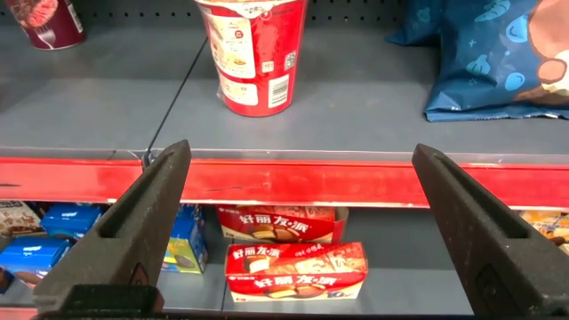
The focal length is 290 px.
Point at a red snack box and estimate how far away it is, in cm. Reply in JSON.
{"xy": [293, 272], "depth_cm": 46.5}
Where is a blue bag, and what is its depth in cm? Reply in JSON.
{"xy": [489, 58], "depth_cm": 24.5}
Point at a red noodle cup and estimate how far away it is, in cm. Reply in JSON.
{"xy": [253, 53], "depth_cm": 23.0}
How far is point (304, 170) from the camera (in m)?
0.239
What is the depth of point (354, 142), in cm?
25.2
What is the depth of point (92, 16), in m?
0.449
